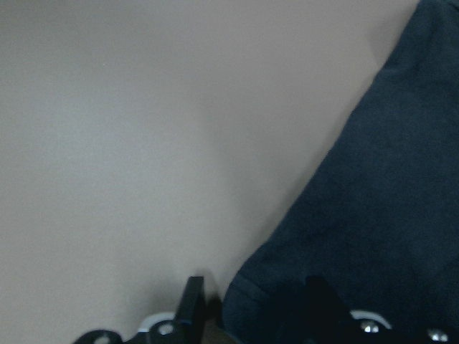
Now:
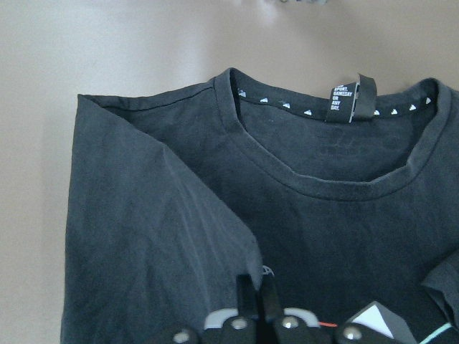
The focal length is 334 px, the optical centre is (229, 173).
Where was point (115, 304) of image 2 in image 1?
out of view
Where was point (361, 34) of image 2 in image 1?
out of view
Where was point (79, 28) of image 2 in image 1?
out of view
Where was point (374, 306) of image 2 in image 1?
out of view
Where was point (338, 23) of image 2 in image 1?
out of view
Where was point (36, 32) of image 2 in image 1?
out of view
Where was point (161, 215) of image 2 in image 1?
out of view
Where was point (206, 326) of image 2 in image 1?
on the gripper
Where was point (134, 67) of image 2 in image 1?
out of view
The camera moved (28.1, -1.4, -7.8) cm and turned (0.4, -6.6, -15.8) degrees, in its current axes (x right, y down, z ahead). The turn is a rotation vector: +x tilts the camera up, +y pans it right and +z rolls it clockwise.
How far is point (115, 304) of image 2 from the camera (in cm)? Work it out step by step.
Match in image 1: out of view, so can't triangulate
Depth ≈ 22.0 cm
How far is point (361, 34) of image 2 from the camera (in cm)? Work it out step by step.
Match in image 1: out of view, so can't triangulate
Depth ≈ 37.5 cm
